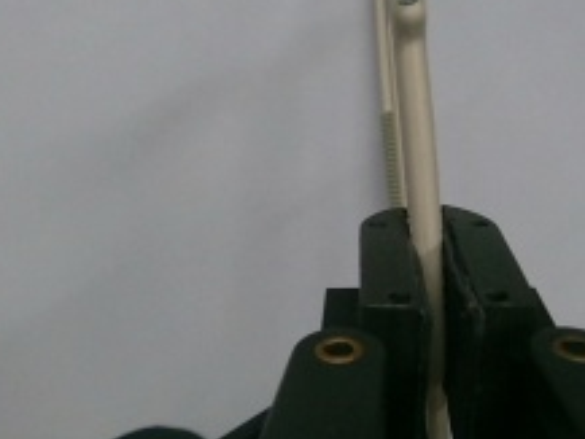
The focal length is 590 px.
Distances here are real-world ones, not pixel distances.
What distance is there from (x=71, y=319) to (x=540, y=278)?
0.168 meters

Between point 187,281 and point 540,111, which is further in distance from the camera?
point 540,111

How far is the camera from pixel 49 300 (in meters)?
0.211

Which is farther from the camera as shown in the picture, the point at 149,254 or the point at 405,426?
the point at 149,254

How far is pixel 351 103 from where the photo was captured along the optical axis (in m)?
0.254

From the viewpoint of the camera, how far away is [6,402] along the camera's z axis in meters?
0.194

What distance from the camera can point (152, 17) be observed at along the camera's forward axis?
0.280 m

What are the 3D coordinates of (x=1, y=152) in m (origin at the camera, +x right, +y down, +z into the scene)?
(-0.112, -0.026, 0.242)

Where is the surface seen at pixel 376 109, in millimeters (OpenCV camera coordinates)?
(37, -48, 253)

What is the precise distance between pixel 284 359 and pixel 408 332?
0.128 meters

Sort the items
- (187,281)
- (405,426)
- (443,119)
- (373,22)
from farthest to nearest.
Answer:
(373,22)
(443,119)
(187,281)
(405,426)

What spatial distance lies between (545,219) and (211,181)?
0.134 m

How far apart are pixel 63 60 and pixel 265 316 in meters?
0.148

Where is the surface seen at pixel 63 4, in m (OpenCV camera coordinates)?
(-0.104, -0.099, 0.284)

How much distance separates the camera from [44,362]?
20.0 cm

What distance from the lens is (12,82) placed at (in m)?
0.260

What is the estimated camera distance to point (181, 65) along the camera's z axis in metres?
0.265

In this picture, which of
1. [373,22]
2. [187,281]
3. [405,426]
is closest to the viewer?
[405,426]

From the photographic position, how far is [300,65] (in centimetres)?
26.5

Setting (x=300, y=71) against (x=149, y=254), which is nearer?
(x=149, y=254)

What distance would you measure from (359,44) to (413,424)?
22.4 cm

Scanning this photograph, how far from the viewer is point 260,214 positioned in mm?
227

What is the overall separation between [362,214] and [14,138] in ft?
0.461
